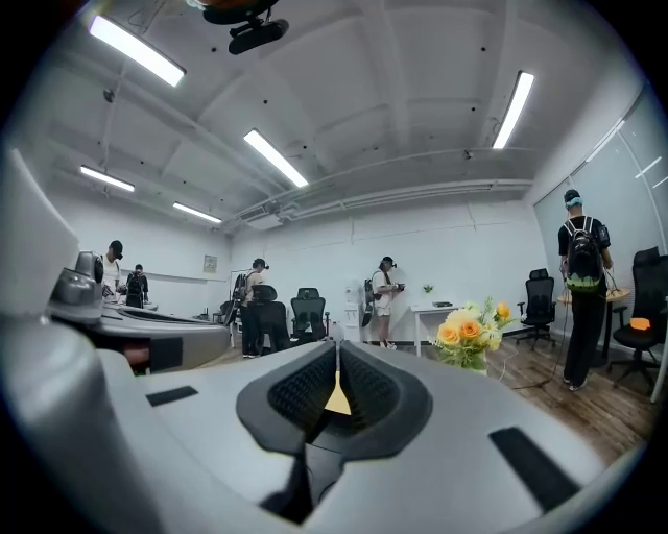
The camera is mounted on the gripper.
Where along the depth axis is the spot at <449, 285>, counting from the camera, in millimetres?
2411 mm
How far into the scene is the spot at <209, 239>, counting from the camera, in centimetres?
418.7 cm
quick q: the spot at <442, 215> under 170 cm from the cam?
No
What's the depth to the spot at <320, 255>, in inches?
135.7 in
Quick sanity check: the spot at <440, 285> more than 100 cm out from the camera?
Yes
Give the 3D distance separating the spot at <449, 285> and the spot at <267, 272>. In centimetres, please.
409.8 cm
